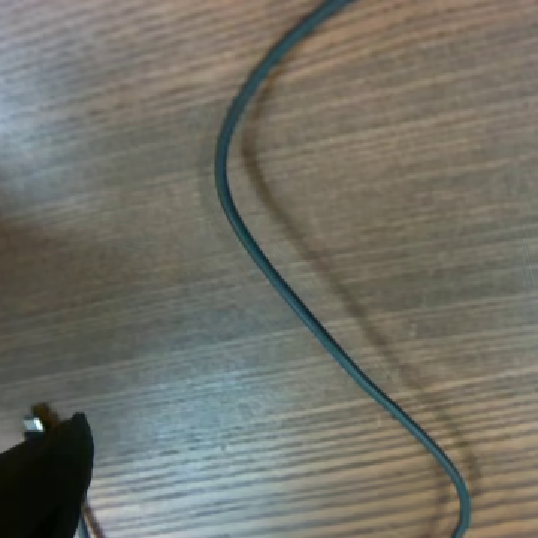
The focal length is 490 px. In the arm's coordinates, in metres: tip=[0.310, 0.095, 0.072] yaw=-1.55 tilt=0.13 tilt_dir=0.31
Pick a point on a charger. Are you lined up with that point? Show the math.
Charger: at (301, 305)
Going straight down, the gripper lands at: (335, 295)
Gap right in the image ≈ -0.011 m
Gap up in the image ≈ 0.001 m
Image right, in the arm's axes = (cos(yaw), sin(yaw)) = (cos(-1.55), sin(-1.55)) = (0.021, -1.000)
Image up, in the arm's axes = (-sin(yaw), cos(yaw)) = (1.000, 0.021)
Move = gap right * image right + gap up * image up = -0.011 * (0.021, -1.000) + 0.001 * (1.000, 0.021) = (0.001, 0.011) m
Target = tip + move = (0.310, 0.095) + (0.001, 0.011) = (0.311, 0.106) m
Length of the move = sqrt(0.001^2 + 0.011^2) = 0.011 m
Lined up (within 0.02 m)? 0.011 < 0.02, so yes
